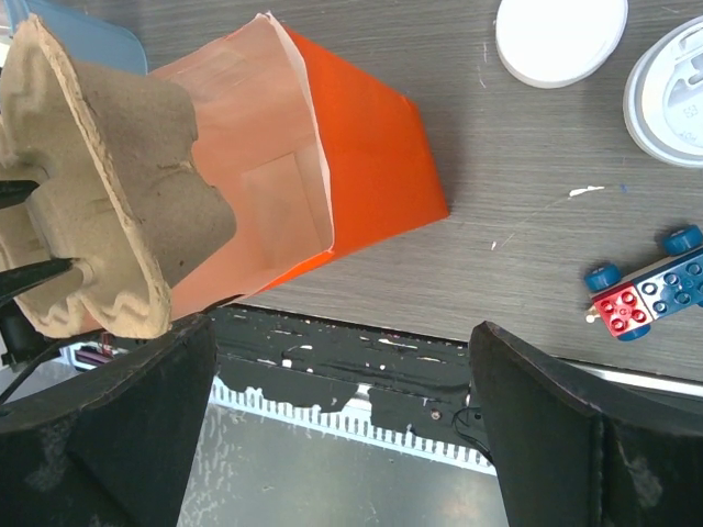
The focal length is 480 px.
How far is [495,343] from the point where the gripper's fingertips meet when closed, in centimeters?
4.8

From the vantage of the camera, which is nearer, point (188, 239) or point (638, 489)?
point (638, 489)

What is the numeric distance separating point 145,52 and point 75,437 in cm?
58.5

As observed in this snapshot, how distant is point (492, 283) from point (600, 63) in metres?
0.200

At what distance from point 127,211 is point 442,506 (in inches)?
18.97

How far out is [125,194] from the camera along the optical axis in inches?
5.40

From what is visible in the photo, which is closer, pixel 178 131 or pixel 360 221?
pixel 178 131

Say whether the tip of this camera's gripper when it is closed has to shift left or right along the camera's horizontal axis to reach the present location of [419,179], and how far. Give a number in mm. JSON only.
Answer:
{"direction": "right", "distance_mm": 57}

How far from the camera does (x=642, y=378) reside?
411 millimetres

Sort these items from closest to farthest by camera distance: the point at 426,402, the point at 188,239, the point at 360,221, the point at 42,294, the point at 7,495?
the point at 7,495, the point at 188,239, the point at 42,294, the point at 360,221, the point at 426,402

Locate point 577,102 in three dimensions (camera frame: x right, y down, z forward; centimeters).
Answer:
(19.0, -13.5, 39.8)

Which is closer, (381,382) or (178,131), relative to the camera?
(178,131)

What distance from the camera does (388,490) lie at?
1.697ft

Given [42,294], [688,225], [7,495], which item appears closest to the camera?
[7,495]

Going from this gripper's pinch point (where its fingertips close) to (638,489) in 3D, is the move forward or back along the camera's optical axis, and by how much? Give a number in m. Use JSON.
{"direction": "back", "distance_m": 0.086}

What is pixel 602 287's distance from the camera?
390 mm

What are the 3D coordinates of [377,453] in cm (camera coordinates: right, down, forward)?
(2.8, 20.8, 51.4)

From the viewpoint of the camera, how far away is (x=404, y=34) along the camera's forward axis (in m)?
0.442

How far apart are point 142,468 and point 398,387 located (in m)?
0.419

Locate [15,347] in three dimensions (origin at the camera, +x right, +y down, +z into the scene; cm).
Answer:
(-35.4, 8.9, 49.4)

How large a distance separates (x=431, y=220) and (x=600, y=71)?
185 mm

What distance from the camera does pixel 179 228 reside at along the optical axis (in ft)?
0.505

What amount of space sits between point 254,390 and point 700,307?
45.5cm

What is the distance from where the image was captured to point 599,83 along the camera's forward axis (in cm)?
39.0

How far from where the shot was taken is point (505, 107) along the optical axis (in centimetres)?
41.9

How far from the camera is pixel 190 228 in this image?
159mm

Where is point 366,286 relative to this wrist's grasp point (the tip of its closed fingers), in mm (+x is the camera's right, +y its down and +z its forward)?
(18, 3, 345)
